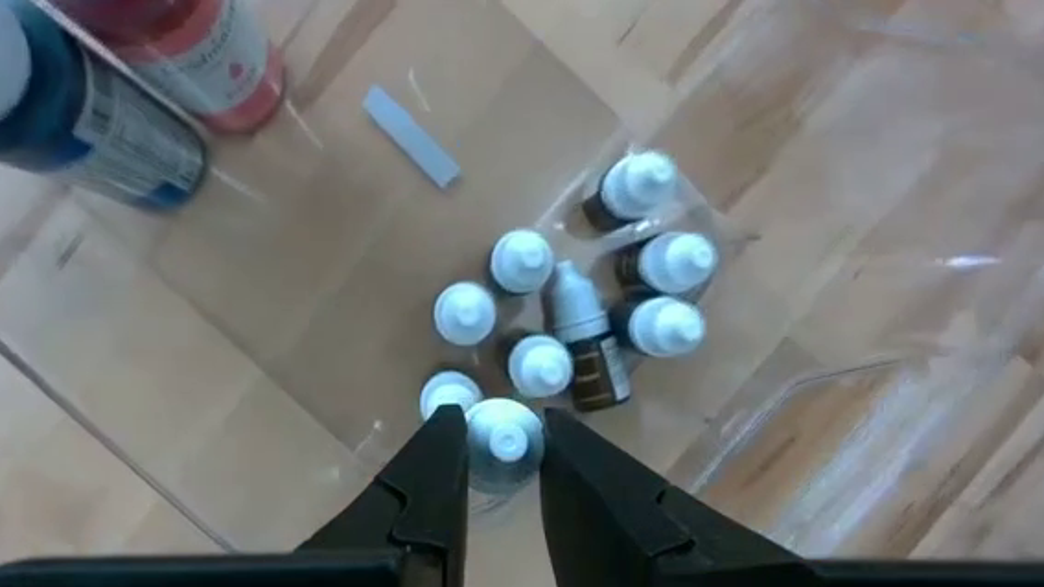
From the camera's view, which side of the small white-capped bottle at pixel (x=660, y=324) faces away from the white dropper cap at pixel (x=463, y=313), right or left, so a sideways reach there won't hit the white dropper cap at pixel (x=463, y=313)?
Right
Which way should I push the small white-capped bottle at pixel (x=660, y=324) to get it closer to the white dropper cap at pixel (x=463, y=313): left or right, from the camera's view?
Left
